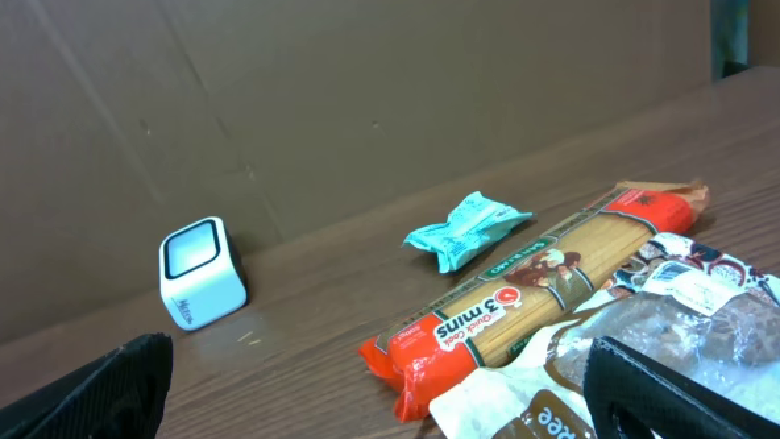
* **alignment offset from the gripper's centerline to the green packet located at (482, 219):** 11.2 centimeters to the right, 13.3 centimeters down
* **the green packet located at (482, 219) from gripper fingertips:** 38.1 centimeters
